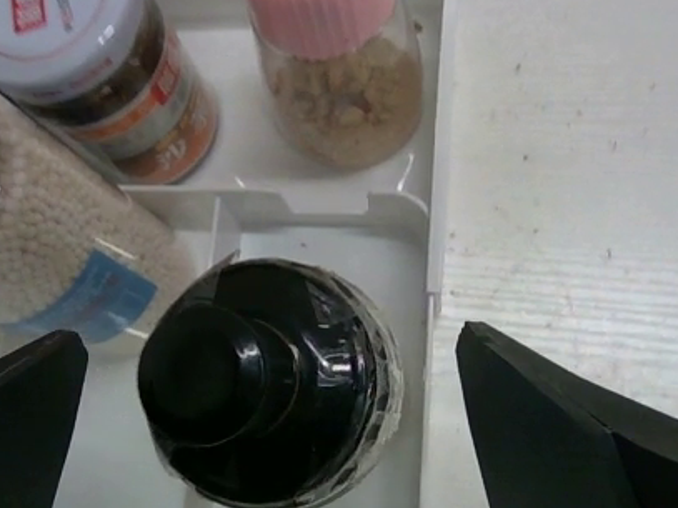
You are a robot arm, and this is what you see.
How far from the camera would you say the surface at 49,250 is, in cm? No need to be exact.
Answer: ~16 cm
Which is closer: the surface at 608,340, the surface at 457,35?
Answer: the surface at 608,340
How far from the camera would you say the surface at 587,407 is, in cm? No need to be exact.
Answer: ~10 cm
Which sits closer to the camera, the surface at 314,35 or the surface at 169,502, in this frame?
Answer: the surface at 314,35
Looking at this photo, what's the depth of the surface at 240,257, in cm? No need to be exact.
Answer: ~27 cm
